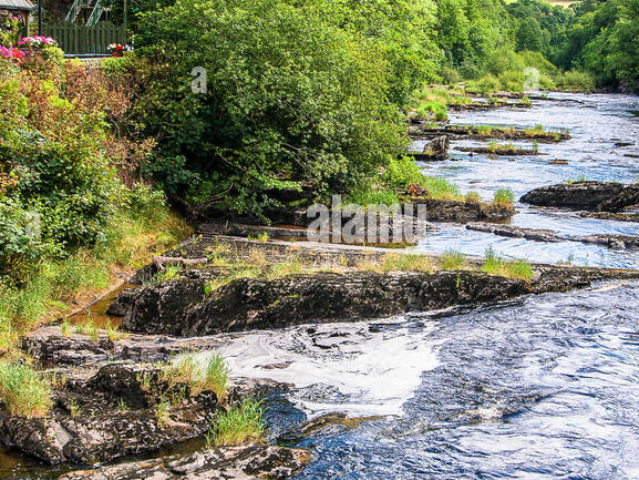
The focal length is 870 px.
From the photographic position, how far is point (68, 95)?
832 inches

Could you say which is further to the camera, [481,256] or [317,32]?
[317,32]

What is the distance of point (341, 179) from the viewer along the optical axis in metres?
25.2

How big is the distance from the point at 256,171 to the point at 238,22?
3932 mm

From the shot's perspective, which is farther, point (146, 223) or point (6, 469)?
point (146, 223)

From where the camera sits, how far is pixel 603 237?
80.4ft

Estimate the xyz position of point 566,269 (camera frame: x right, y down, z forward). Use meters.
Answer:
(5.80, 0.70, 20.00)

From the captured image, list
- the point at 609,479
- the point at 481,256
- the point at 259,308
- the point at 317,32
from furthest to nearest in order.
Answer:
the point at 317,32
the point at 481,256
the point at 259,308
the point at 609,479

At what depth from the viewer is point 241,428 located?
11577 millimetres

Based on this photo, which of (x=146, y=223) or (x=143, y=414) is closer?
(x=143, y=414)

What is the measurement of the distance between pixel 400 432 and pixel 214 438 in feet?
8.51

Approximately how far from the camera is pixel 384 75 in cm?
2813

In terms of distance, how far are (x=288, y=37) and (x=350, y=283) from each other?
31.8 feet

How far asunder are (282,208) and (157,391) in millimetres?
12354

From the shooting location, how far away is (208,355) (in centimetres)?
1449

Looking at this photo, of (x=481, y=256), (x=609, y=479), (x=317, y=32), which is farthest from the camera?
(x=317, y=32)

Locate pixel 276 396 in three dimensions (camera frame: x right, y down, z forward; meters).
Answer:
(-0.65, 2.38, 13.12)

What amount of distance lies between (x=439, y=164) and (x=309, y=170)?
16.5 meters

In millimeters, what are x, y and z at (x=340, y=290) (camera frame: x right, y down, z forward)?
(432, 1023, 17224)

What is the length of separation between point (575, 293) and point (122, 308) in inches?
388

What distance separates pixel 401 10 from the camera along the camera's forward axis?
137 ft

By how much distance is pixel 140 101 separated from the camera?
22.8 m

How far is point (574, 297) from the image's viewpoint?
18.8 m
